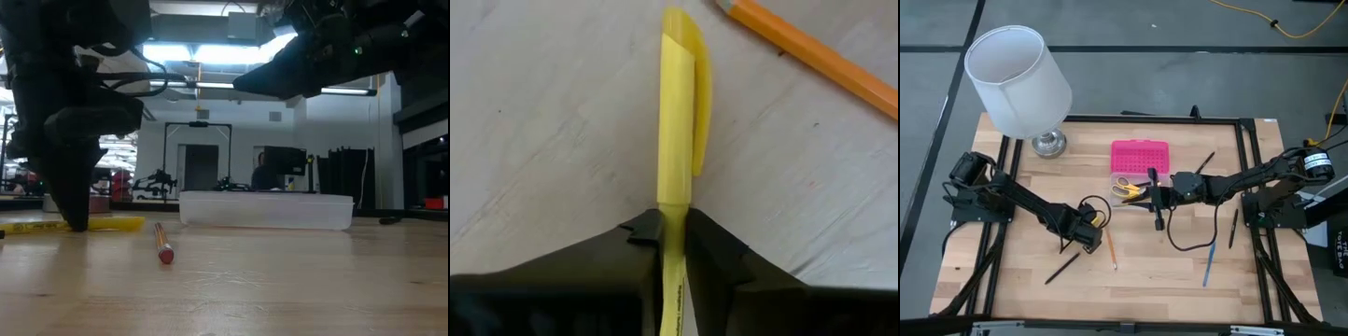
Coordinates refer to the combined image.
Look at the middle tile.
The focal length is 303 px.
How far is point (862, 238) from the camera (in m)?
0.106
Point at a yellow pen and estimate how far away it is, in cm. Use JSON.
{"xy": [676, 121], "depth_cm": 10.0}
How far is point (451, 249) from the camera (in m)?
0.109
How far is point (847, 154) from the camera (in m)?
0.104
